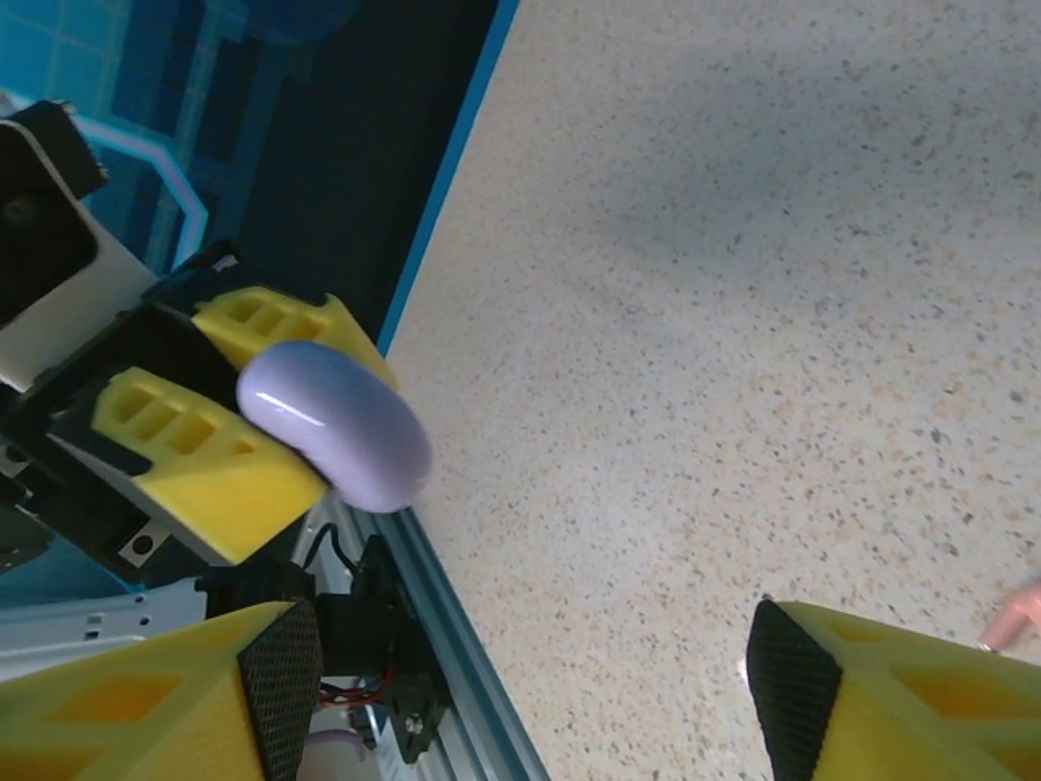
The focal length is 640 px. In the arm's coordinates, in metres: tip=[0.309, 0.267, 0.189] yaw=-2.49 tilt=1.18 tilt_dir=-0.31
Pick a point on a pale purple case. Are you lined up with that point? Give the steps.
Pale purple case: pixel (334, 423)
Spot straight below the gripper: (1009, 646)
Offset right in the picture: about -0.046 m
Offset up in the picture: about 0.042 m
Picture right, in the arm's axes = (cos(yaw), sin(yaw)) = (cos(-2.49), sin(-2.49)) = (-0.795, -0.606)
Picture up, in the arm's axes = (-sin(yaw), cos(yaw)) = (0.606, -0.795)
Move = offset right * picture right + offset up * picture up = -0.046 * (-0.795, -0.606) + 0.042 * (0.606, -0.795) = (0.062, -0.006) m
Target = tip + move = (0.309, 0.267) + (0.062, -0.006) = (0.371, 0.261) m
Length of the move = sqrt(0.062^2 + (-0.006)^2) = 0.062 m
Lined up (within 0.02 m)? 0.062 >= 0.02, so no
